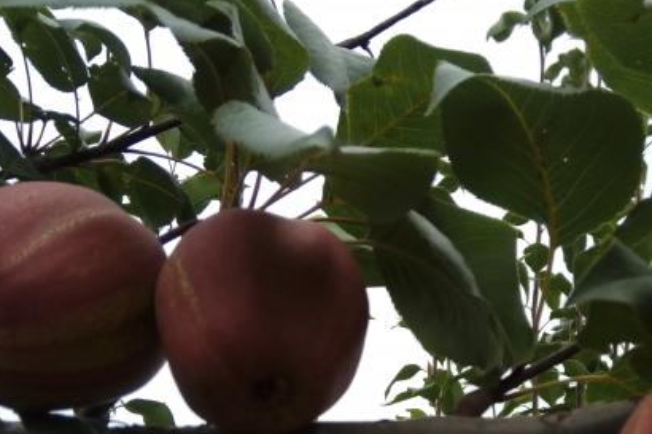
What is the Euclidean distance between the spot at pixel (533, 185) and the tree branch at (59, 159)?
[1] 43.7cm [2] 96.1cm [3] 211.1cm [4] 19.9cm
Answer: [4]
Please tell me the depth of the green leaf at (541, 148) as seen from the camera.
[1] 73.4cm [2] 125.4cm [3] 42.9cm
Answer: [3]
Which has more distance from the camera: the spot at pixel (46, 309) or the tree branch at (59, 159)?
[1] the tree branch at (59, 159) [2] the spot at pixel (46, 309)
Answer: [1]
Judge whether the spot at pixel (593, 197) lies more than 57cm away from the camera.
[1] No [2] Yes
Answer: [1]
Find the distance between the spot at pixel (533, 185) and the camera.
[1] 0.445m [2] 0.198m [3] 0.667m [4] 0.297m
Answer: [1]
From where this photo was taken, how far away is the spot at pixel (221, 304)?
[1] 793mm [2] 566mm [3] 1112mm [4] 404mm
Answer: [4]
